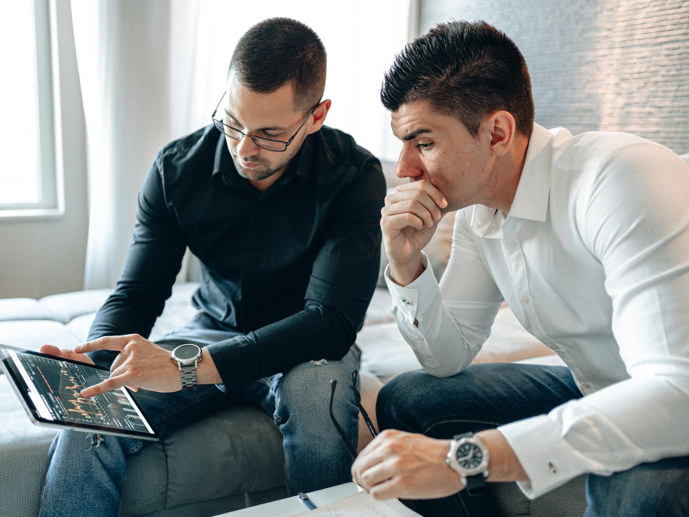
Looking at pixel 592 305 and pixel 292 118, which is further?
pixel 292 118

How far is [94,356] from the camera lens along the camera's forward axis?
1.26 metres

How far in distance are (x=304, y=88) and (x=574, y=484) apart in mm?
988

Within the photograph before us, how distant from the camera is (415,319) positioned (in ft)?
3.96

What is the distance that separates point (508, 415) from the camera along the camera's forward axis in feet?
4.02

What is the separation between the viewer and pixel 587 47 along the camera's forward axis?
8.15 ft

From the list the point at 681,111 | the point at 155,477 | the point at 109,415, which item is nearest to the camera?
the point at 109,415

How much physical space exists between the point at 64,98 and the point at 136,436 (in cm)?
199

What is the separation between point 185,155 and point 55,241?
144cm

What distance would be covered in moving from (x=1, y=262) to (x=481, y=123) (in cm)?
224

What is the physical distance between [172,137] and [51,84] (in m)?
0.56

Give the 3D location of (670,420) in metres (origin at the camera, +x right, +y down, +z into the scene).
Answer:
(0.42, 0.21, 0.78)

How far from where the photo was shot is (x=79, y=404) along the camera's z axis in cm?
96

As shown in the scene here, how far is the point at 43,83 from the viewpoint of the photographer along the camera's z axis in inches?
100

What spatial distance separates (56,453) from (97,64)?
72.2 inches

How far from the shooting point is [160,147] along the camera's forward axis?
2.59 metres

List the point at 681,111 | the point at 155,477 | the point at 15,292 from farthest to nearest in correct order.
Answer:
the point at 15,292 → the point at 681,111 → the point at 155,477

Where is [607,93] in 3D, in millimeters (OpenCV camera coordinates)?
(1049, -657, 2415)

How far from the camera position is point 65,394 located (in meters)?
0.96

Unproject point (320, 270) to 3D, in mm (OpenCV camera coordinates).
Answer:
(-54, 27, 1334)

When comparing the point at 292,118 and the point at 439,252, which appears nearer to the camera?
the point at 292,118

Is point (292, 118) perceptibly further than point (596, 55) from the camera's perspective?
No

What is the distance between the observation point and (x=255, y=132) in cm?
131
